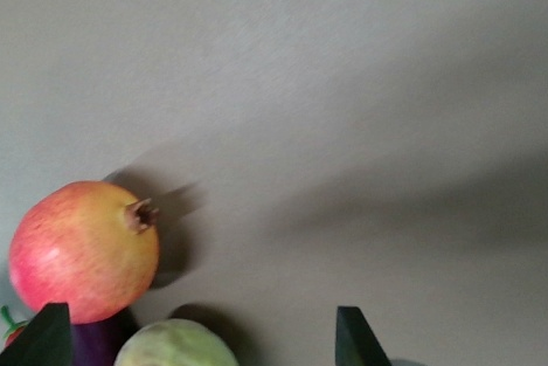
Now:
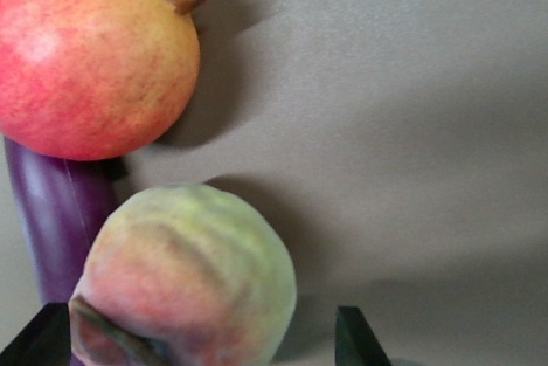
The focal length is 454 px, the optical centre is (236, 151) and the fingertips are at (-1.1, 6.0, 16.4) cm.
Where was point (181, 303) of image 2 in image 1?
out of view
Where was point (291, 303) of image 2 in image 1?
out of view
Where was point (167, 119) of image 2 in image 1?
[143, 291]
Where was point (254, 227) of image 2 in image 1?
[210, 355]
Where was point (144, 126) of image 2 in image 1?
[128, 302]
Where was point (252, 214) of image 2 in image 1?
[209, 343]
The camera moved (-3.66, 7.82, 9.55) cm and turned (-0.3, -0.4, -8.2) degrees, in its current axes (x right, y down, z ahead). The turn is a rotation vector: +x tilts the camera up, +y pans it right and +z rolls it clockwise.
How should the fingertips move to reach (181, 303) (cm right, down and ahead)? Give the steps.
Same point in image 1: out of view, so can't triangulate
Depth ≈ 12.9 cm
Right of the camera = (x − centre x) × depth / focal length = (181 − 236) × 12.9 / 454 = -1.6 cm
Down from the camera = (y − centre y) × depth / focal length = (303 − 151) × 12.9 / 454 = 4.3 cm
From the fingertips = (right, down, depth) − fingertips = (-1.6, 4.3, 12.9) − (-1.1, 6.0, 16.4) = (-0.5, -1.7, -3.5) cm
If I closed now, would that point be between the fingertips? no
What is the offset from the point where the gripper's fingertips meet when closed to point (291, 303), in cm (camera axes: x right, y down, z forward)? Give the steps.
Same point in image 1: out of view, so can't triangulate
Depth ≈ 15.0 cm
Right of the camera = (x − centre x) × depth / focal length = (291 − 236) × 15.0 / 454 = 1.8 cm
Down from the camera = (y − centre y) × depth / focal length = (303 − 151) × 15.0 / 454 = 5.0 cm
From the fingertips = (right, down, depth) − fingertips = (1.8, 5.0, 15.0) − (-1.1, 6.0, 16.4) = (2.9, -1.0, -1.4) cm
If I closed now, would that point be between the fingertips? maybe
